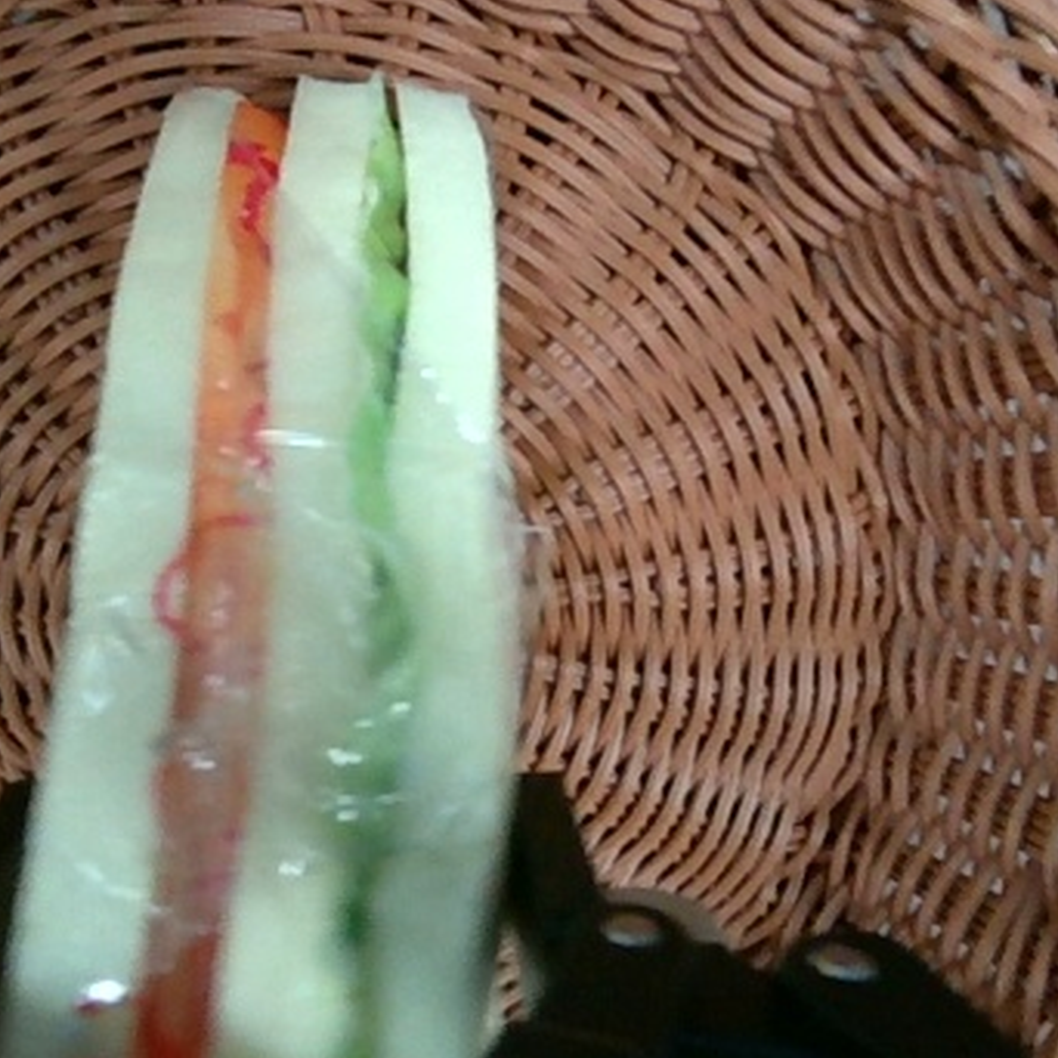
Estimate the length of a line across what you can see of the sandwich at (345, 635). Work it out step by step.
True size ≈ 5.5 cm
Edge pixels: (69, 605), (521, 655)
Size in pixels = √((521 − 69)² + (655 − 605)²) = 455 px
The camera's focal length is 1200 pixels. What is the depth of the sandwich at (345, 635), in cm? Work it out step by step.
Depth = focal length × true size ÷ size in pixels = 1200 × 5.5 ÷ 455 = 14.5 cm
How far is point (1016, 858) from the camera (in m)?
0.198
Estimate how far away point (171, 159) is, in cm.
16.7
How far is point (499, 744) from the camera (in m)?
0.146
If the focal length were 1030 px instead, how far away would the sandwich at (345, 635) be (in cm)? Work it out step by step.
Depth = focal length × true size ÷ size in pixels = 1030 × 5.5 ÷ 455 = 12.5 cm
